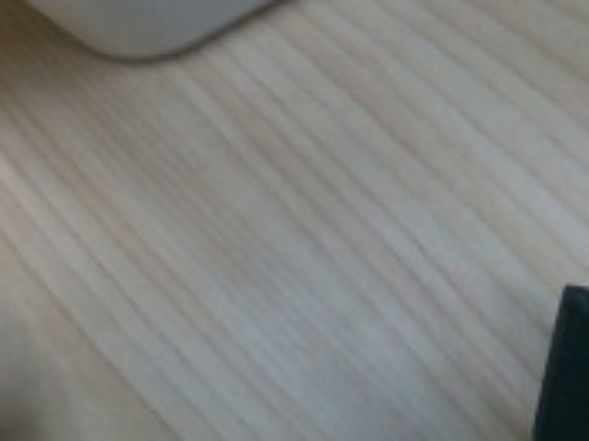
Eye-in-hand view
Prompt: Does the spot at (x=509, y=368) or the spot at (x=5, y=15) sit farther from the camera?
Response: the spot at (x=5, y=15)

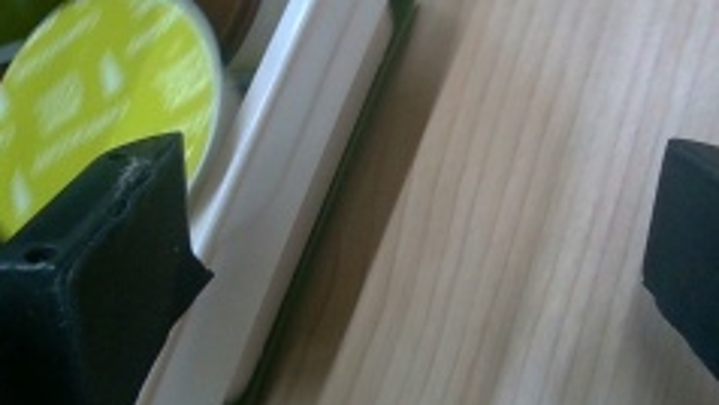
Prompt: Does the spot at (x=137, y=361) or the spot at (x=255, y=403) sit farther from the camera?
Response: the spot at (x=255, y=403)

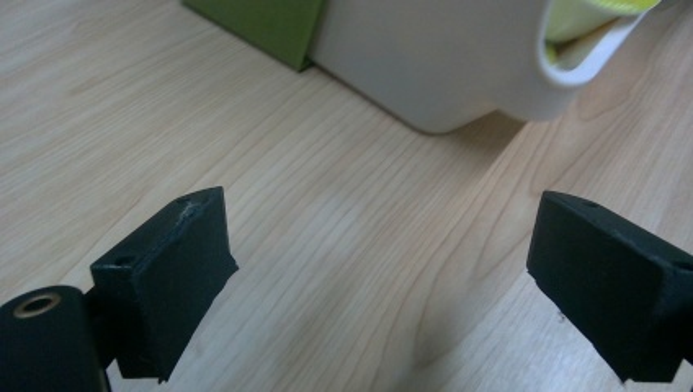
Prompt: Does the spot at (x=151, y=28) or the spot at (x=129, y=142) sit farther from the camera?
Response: the spot at (x=151, y=28)

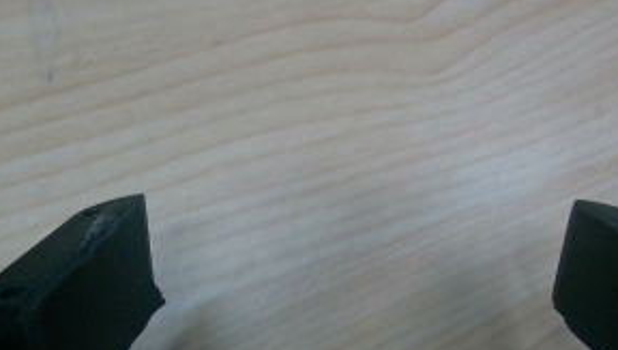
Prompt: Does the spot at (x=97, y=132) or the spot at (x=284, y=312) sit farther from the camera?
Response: the spot at (x=97, y=132)

